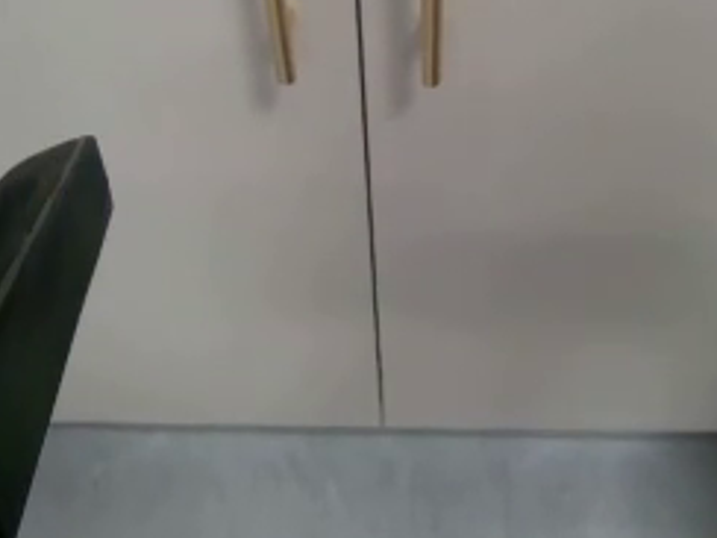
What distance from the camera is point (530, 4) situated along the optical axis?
0.52 m

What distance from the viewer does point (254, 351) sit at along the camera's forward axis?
2.681 feet

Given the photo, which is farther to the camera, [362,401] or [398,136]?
[362,401]

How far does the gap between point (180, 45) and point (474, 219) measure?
238mm

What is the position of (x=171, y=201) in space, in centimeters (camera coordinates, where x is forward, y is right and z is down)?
(66.4, -12.8, -4.8)

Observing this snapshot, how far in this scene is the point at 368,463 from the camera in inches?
36.81

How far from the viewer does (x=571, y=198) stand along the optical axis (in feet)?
2.12

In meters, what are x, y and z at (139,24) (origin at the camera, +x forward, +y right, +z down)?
(0.540, -0.124, -0.139)

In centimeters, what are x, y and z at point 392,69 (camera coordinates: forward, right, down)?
(55.9, 2.0, -11.9)

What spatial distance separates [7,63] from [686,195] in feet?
1.45

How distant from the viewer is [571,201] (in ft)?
2.13

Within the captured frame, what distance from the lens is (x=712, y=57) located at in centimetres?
54.3

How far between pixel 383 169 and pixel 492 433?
41.1cm

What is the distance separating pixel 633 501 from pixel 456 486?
16.6 cm

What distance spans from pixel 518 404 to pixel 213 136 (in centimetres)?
41.0

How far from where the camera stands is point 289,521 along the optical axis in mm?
906

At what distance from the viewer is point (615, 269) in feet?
2.32

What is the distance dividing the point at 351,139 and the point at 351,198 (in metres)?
0.06

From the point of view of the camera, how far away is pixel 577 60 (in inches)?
21.64
